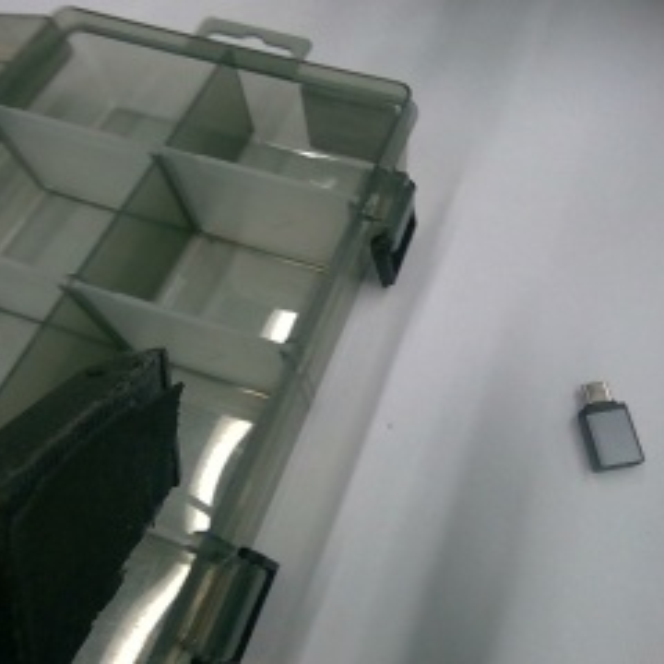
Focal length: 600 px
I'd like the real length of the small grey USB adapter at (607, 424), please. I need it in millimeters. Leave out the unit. 25
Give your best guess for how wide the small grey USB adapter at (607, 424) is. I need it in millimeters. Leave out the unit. 15
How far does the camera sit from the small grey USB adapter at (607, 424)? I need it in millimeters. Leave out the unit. 174
